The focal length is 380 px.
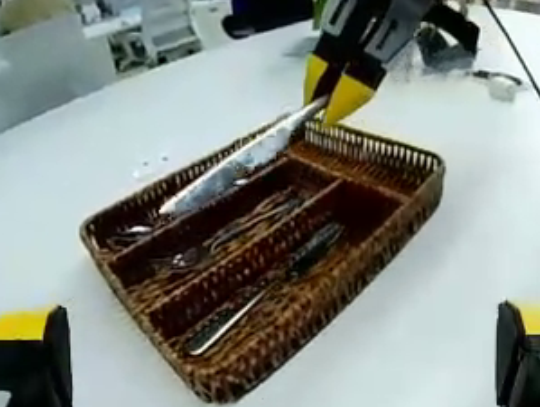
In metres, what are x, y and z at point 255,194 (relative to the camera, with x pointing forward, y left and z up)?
(0.449, 0.017, 0.010)

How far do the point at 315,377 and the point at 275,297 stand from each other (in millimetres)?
91

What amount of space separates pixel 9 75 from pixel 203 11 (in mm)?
2199

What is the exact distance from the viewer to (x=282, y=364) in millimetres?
291

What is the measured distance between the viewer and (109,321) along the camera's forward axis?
13.37 inches

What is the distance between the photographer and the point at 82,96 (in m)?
1.009

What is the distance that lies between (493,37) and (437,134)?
0.798 m

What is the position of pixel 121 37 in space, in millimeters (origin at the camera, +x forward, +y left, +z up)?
(2701, 1208, 1308)

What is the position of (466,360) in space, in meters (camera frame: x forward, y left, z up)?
(0.258, -0.154, -0.131)

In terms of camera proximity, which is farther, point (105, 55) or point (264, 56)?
point (105, 55)

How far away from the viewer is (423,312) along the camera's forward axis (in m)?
0.307

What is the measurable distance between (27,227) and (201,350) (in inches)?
14.06

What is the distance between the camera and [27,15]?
1675mm

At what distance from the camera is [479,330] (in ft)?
0.909

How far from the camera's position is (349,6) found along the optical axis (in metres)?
0.269

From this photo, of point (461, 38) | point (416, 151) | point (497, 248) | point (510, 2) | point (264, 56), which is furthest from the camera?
point (510, 2)

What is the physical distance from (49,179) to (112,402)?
0.465 metres

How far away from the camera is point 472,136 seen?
1.748 ft

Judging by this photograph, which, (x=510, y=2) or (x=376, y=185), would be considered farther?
(x=510, y=2)

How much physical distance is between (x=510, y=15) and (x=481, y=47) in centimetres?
74.4

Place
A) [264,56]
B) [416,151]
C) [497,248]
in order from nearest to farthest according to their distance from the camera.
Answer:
[497,248], [416,151], [264,56]

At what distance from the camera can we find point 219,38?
9.449 ft
